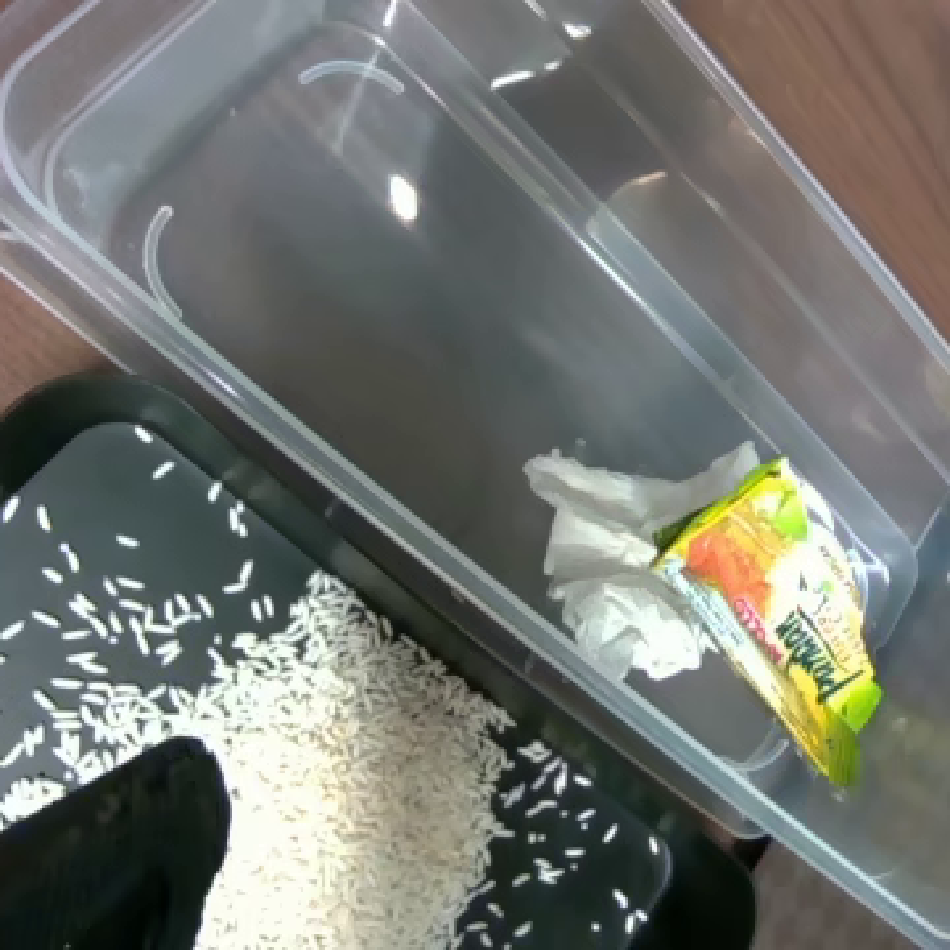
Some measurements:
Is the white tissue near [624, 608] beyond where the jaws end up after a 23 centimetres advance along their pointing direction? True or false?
false

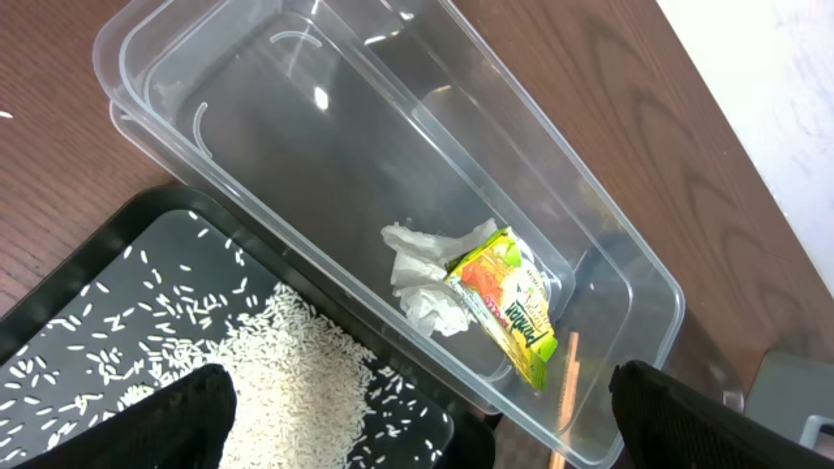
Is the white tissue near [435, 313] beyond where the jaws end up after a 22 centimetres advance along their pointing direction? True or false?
false

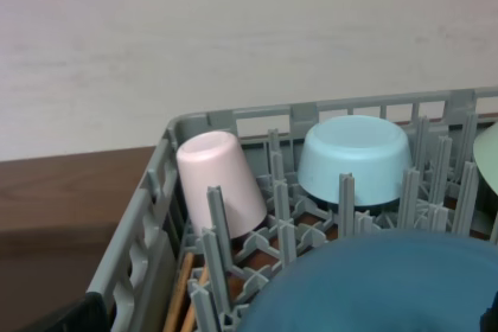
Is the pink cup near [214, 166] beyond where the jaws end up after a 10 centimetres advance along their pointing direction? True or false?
true

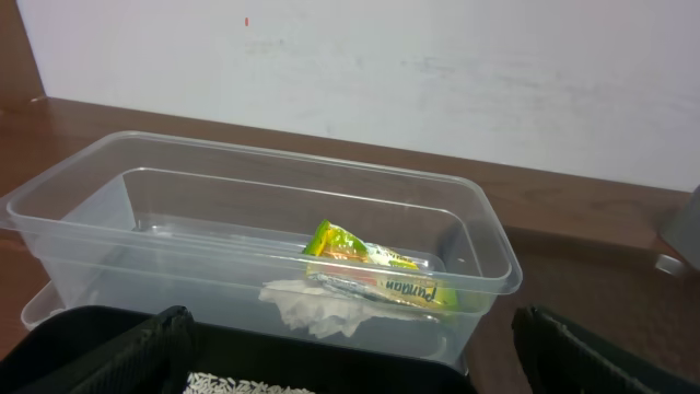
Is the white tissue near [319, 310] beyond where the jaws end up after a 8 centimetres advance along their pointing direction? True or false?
true

